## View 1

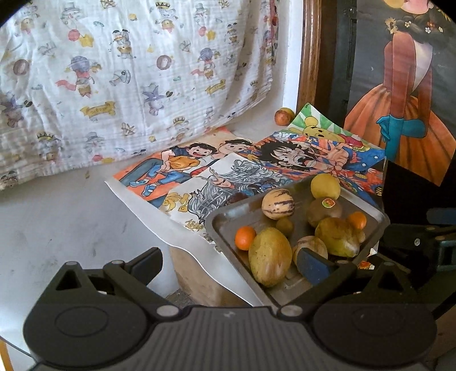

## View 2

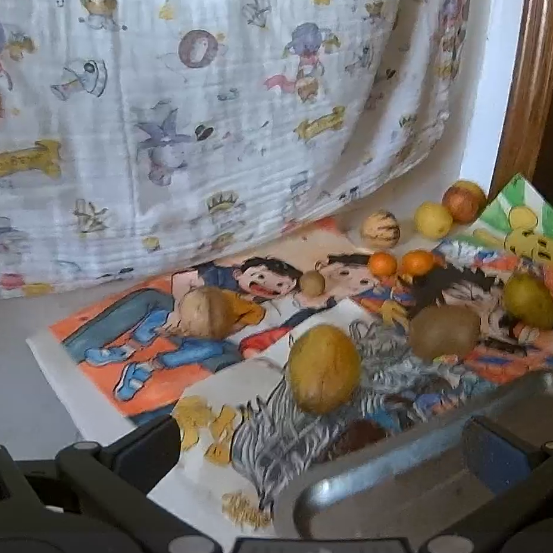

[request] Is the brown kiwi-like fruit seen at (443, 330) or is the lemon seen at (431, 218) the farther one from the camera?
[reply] The lemon.
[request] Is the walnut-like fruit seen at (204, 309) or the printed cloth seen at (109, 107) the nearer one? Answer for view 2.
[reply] The printed cloth.
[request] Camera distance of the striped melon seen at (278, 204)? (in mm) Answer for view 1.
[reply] About 317 millimetres.
